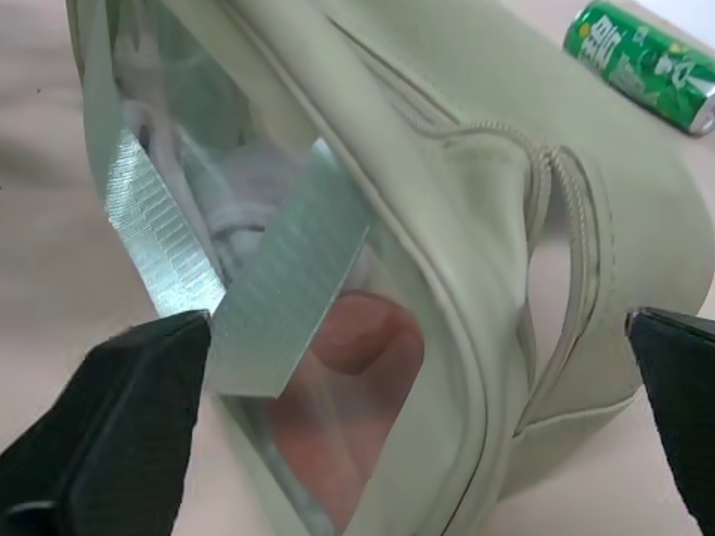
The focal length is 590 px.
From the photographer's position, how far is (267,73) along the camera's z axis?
4.49 inches

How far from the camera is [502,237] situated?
0.103 meters

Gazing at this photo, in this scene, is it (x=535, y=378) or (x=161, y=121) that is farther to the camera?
(x=161, y=121)

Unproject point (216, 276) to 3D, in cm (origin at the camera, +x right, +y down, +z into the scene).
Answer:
(-3.8, 0.2, 16.1)

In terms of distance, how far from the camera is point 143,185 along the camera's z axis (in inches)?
6.85

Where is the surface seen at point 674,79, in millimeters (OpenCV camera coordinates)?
(249, -148, 454)

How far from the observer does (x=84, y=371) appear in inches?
2.84

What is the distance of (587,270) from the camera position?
0.342 ft

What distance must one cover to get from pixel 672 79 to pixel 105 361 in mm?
499

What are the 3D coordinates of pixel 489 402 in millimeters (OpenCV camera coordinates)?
(24, 24, 106)

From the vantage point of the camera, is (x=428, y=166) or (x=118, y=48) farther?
(x=118, y=48)

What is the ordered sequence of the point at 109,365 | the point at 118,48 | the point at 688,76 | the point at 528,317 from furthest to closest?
the point at 688,76 > the point at 118,48 > the point at 528,317 > the point at 109,365

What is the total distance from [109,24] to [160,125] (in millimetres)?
31

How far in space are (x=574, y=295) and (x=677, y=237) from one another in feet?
0.100

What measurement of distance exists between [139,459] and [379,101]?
0.068 m

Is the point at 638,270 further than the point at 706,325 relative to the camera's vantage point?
Yes

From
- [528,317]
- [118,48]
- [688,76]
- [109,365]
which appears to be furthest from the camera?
[688,76]

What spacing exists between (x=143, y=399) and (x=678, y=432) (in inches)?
2.93

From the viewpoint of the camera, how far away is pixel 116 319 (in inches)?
9.25

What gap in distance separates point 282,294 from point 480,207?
0.133ft

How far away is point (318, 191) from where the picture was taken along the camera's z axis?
10.3 cm

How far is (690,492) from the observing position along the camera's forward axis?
82mm

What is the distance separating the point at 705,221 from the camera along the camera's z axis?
124 mm
